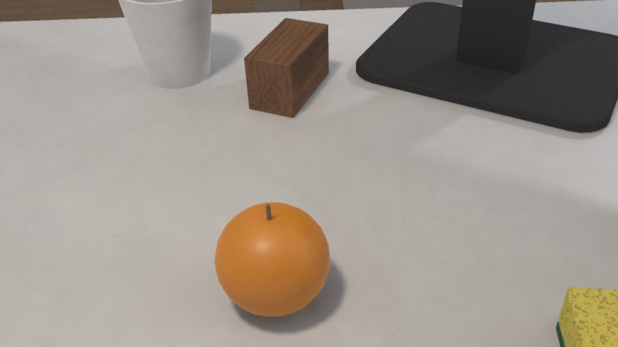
please estimate depth for the block near (287, 67)
(in mm) Tell me briefly.
519 mm.

Compute the depth of the spot at (239, 49) in camera coordinates. (in mm) Tell me briefly.
Approximately 648 mm.

What's the depth of the spot at (257, 292) in this frame in mm? Tell me briefly.
Roughly 350 mm from the viewpoint.

What distance separates the spot at (370, 155) from the camera in mm? Tell me briefly.
Roughly 504 mm from the viewpoint.

distance from the spot at (610, 81) to the block near (287, 67) in mm? Tell me briefly.
roughly 273 mm

Depth check: which is nearer the camera, the spot at (253, 61) or the spot at (217, 226)? Tell me briefly.
Looks like the spot at (217, 226).

Range to the spot at (301, 172) in mm? Tell me briefly.
490 mm, roughly.

